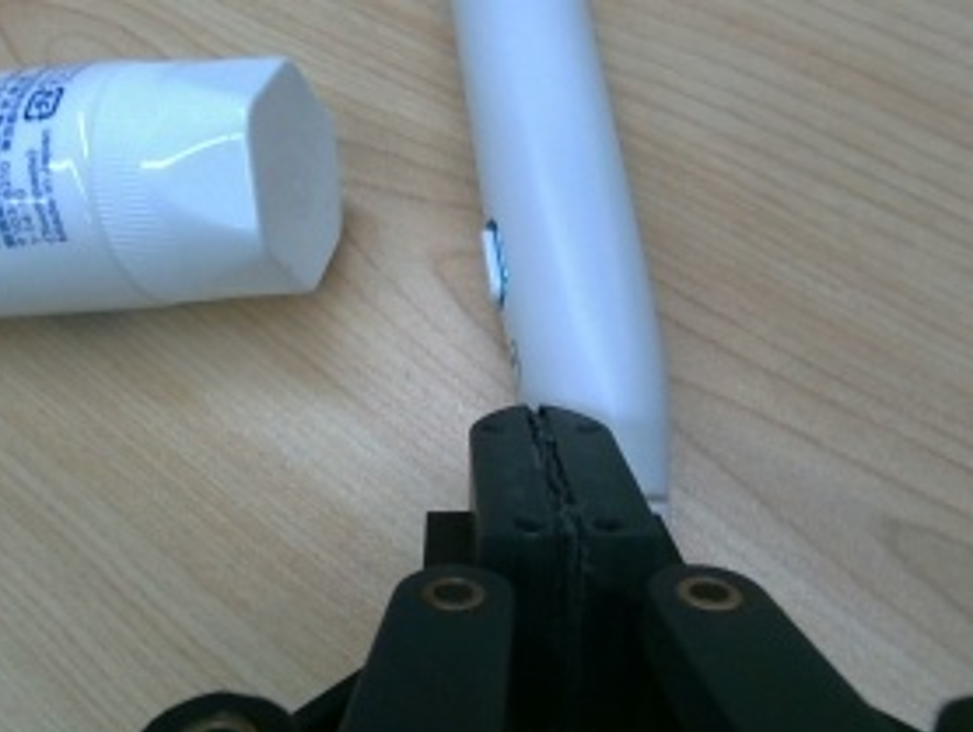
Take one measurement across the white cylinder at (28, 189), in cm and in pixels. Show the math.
Physical size ~ 3.8 cm
Edges: (20, 73), (38, 314)
Apparent size = sqrt((38 - 20)**2 + (314 - 73)**2) = 242 px
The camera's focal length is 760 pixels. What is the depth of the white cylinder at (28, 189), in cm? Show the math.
Depth = focal length * physical size / apparent size = 760 * 3.8 / 242 = 11.9 cm
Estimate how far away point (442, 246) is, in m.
0.143
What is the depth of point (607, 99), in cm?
13.7
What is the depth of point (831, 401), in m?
0.127
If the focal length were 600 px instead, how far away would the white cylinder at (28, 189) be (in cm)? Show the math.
Depth = focal length * physical size / apparent size = 600 * 3.8 / 242 = 9.4 cm
